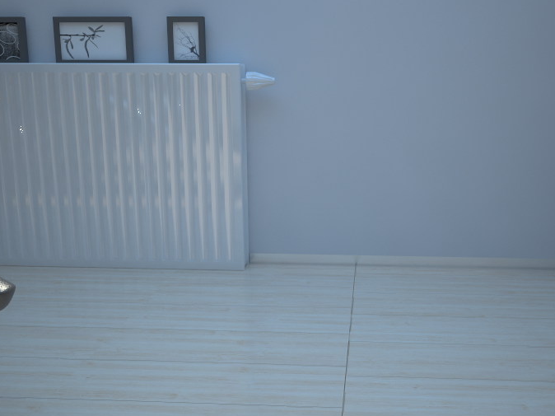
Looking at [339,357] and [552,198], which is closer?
[339,357]

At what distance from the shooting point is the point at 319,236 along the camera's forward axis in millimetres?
2968

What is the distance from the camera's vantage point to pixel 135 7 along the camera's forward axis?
9.52ft

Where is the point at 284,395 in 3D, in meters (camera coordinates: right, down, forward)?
(0.02, 0.45, 1.75)

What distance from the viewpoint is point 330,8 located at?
2.80 meters

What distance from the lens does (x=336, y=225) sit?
2.95 metres

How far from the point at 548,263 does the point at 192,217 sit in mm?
1435

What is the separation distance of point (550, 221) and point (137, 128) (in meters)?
1.66

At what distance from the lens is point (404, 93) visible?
2823mm

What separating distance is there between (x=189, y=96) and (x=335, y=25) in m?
0.62

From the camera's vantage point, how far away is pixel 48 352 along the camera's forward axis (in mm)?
2064

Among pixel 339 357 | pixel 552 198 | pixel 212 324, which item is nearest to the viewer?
pixel 339 357

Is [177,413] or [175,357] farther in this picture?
[175,357]

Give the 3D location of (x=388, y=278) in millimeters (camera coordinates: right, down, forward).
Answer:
(424, 268, 2769)

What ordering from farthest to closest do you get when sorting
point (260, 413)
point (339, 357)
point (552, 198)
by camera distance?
point (552, 198) → point (339, 357) → point (260, 413)

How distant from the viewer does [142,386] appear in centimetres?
182

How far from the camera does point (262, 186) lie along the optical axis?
9.72ft

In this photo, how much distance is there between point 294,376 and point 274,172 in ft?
4.03

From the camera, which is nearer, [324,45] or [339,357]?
[339,357]

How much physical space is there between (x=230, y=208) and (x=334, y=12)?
0.85 meters

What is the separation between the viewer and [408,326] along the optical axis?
2.22 m

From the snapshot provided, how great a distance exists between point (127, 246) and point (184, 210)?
0.28 metres

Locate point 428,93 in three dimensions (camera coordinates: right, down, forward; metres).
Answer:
(0.58, -0.44, 2.81)
